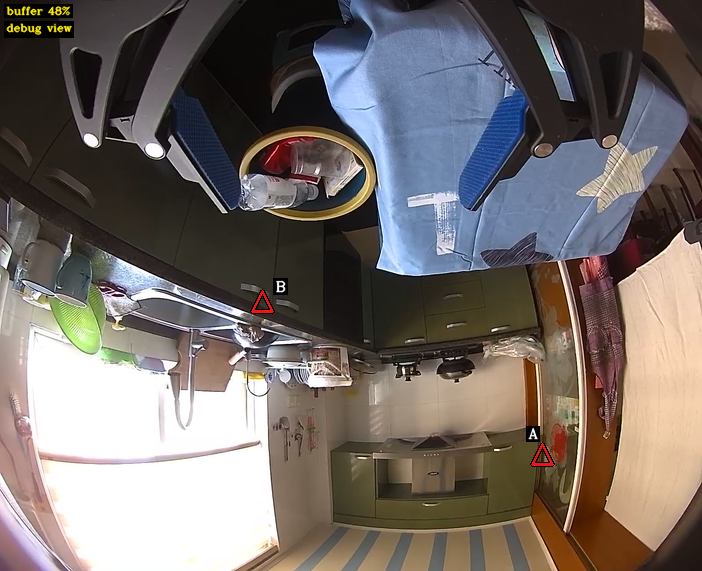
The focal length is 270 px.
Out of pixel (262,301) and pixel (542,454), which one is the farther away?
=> Pixel (542,454) is the farther one.
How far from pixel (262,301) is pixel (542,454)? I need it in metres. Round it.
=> I get 2.3 m.
